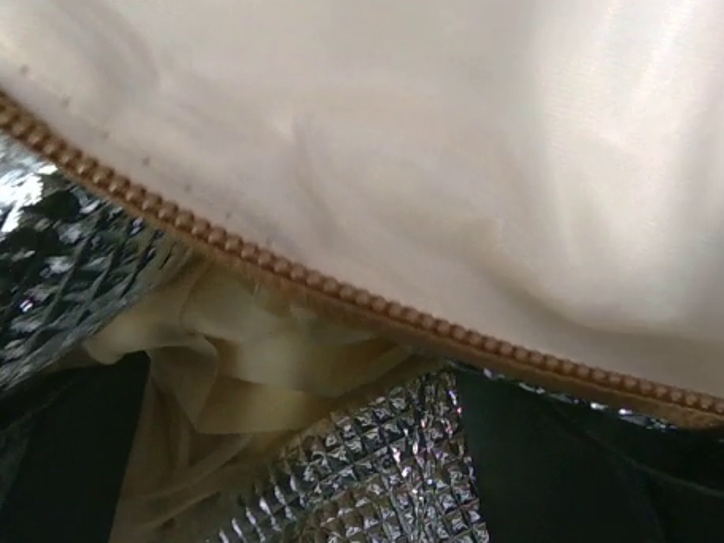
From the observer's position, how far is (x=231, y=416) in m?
0.115

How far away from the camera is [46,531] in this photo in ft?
0.226

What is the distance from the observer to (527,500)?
7.2 centimetres

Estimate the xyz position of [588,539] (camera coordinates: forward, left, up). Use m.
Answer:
(0.057, -0.020, -0.024)

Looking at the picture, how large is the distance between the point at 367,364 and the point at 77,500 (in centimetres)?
5.7

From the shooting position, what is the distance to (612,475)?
0.240 feet

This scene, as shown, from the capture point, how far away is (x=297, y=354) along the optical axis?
113 mm

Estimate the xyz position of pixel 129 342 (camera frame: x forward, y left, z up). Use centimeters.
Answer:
(10.0, 3.8, -1.2)

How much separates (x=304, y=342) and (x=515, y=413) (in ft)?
0.127

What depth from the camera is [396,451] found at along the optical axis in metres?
0.121

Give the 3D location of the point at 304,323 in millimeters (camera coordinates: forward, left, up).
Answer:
(112, 11, -9)

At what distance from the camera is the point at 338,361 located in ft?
0.383

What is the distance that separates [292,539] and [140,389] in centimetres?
4.2

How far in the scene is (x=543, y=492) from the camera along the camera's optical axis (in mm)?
67

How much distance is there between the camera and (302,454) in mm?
120
